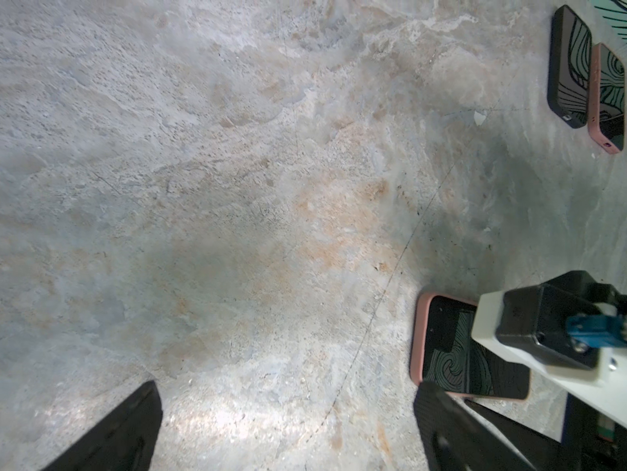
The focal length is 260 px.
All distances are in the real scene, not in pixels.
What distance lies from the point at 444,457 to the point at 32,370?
0.179m

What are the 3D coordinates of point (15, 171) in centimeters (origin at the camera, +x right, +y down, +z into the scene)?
(-15.0, -3.1, 11.8)

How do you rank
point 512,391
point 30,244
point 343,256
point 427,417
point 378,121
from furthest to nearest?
point 512,391 > point 378,121 > point 343,256 > point 30,244 > point 427,417

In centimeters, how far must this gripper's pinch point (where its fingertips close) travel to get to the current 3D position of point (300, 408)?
10.0

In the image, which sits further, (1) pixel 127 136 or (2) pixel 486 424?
(2) pixel 486 424

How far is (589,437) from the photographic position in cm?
16.8

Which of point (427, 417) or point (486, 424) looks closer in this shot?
point (427, 417)

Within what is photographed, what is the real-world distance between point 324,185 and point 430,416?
0.492ft

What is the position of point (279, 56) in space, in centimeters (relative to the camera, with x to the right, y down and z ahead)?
(-2.6, -12.5, 19.9)

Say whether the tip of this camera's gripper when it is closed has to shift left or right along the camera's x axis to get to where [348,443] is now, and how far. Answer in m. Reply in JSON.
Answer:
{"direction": "right", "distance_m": 0.035}

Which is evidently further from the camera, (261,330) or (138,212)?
(261,330)

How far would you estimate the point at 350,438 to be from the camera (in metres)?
0.191

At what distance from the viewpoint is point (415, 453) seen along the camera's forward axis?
217 millimetres

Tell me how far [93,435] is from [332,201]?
0.580 ft

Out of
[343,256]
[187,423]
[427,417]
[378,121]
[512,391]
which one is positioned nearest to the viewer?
[427,417]

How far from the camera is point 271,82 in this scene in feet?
0.633

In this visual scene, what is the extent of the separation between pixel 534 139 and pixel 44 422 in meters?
0.502

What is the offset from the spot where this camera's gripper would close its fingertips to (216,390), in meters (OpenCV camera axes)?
(-0.048, 0.034, 0.059)

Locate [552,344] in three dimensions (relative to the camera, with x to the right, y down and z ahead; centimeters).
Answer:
(12.1, 5.2, 14.7)

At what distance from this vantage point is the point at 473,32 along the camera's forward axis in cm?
31.8

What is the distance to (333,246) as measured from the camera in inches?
7.95

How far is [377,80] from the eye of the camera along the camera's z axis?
24.3 centimetres

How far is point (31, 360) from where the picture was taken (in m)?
0.113

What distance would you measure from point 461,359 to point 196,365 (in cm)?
21.6

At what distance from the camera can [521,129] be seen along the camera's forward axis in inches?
13.46

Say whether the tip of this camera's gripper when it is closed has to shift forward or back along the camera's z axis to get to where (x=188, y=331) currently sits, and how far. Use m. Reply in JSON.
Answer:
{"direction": "forward", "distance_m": 0.056}

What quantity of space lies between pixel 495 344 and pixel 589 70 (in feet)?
1.508
